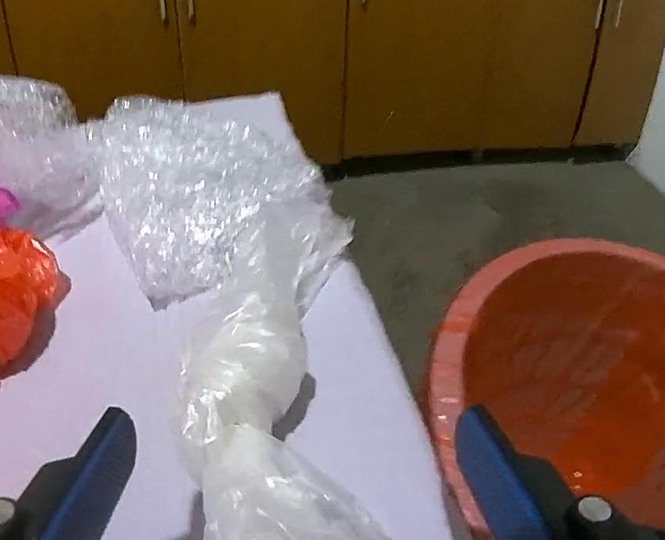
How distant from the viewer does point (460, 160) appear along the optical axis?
140.7 cm

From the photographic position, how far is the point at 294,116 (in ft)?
3.69

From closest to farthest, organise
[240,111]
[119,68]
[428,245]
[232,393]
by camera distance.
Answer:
1. [232,393]
2. [240,111]
3. [119,68]
4. [428,245]

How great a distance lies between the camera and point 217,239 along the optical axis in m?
0.23

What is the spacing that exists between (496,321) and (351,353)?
0.12m

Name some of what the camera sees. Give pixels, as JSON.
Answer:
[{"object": "white bag", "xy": [278, 484]}]

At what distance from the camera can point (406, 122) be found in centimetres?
121.8

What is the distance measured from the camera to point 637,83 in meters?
1.30

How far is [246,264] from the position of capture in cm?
20.0

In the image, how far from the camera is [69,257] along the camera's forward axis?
0.25 m

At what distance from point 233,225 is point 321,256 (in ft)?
0.15

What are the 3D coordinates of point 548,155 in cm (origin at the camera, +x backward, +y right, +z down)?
(-147.9, 73.4, -39.0)

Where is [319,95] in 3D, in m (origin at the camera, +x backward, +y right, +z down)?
(-1.108, -0.027, -0.422)

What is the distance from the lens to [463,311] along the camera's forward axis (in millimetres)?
237

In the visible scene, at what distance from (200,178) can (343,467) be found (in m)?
0.17

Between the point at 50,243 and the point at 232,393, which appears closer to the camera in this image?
the point at 232,393

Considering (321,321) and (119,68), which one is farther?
(119,68)

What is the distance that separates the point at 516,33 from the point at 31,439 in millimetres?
1340
